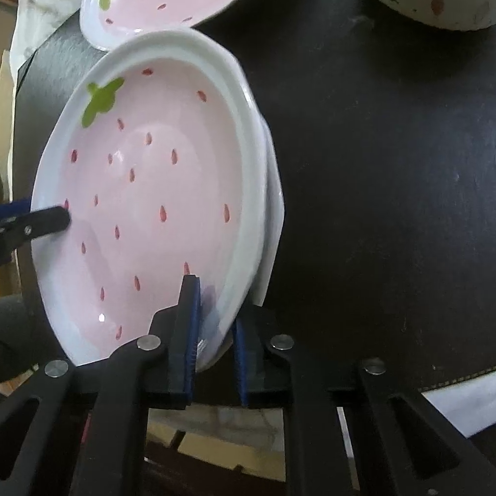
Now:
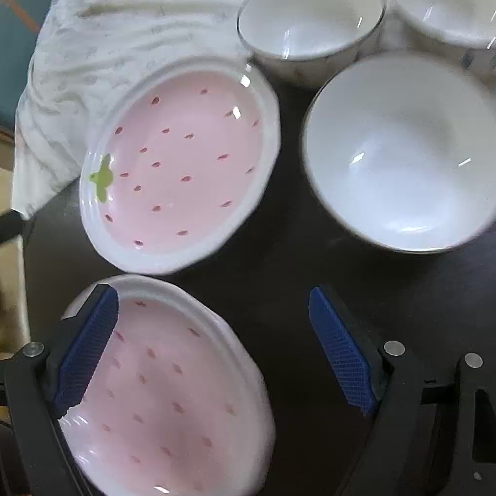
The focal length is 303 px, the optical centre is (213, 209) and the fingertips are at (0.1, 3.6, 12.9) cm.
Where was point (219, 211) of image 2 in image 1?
out of view
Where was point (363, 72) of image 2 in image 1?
out of view
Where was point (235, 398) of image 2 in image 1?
[234, 194]
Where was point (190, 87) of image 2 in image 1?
out of view
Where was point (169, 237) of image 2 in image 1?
[173, 25]
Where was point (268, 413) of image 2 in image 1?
[276, 200]
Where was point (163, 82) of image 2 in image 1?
out of view
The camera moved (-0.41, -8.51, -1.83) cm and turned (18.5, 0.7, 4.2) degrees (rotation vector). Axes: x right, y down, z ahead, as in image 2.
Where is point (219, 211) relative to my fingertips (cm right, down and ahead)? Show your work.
Match in image 1: out of view, so can't triangulate
Depth ≈ 22.0 cm
Right of the camera = (x − centre x) × depth / focal length = (219 − 213) × 22.0 / 303 = 0.4 cm
Down from the camera = (y − centre y) × depth / focal length = (211 − 209) × 22.0 / 303 = 0.1 cm
Offset = (right, down, depth) − fingertips = (0.4, 0.1, 22.0) − (0.1, 3.6, 12.9) = (0.3, -3.5, 9.1) cm
Between the fingers? no
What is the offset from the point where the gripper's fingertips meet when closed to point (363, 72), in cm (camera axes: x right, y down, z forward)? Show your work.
Match in image 1: out of view, so can't triangulate
Depth ≈ 14.4 cm
Right of the camera ≈ 8.5 cm
Down from the camera ≈ -7.7 cm
Offset = (right, down, depth) − fingertips = (8.5, -7.7, 14.4) − (0.1, 3.6, 12.9) = (8.4, -11.3, 1.5) cm
Between the fingers? no
